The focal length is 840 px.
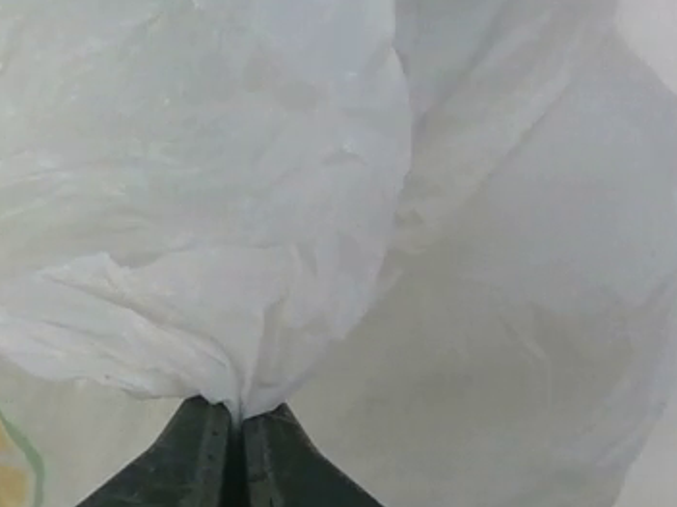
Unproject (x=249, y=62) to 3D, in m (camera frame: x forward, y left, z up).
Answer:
(0.189, 0.020, 0.043)

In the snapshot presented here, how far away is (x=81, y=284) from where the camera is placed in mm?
170

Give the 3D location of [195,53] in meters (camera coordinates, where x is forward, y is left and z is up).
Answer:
(0.191, 0.033, 0.046)

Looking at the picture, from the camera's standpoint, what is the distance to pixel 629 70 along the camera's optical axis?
30.8 centimetres

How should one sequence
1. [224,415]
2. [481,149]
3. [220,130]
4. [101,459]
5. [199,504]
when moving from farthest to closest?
[481,149]
[101,459]
[220,130]
[224,415]
[199,504]

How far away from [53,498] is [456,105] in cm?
17.2

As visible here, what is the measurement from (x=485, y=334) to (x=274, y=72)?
138mm

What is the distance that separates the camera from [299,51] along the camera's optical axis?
0.19 metres

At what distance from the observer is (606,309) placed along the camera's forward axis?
30.1cm

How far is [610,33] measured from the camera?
305mm

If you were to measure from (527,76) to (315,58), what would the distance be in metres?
0.12

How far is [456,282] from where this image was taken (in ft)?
0.94

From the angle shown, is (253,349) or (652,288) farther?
(652,288)

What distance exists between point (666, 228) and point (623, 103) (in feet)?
0.15

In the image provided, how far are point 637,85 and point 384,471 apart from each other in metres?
0.16

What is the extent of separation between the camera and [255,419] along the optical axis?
0.12m

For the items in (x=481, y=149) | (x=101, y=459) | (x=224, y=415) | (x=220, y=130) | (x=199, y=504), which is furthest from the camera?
(x=481, y=149)

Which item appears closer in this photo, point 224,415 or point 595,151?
point 224,415

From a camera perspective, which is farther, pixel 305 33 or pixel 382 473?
pixel 382 473

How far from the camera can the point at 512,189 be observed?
289mm

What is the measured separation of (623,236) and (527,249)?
3.7 centimetres

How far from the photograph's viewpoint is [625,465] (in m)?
0.31

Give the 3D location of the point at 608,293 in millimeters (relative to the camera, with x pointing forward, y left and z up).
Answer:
(301, -93, -14)
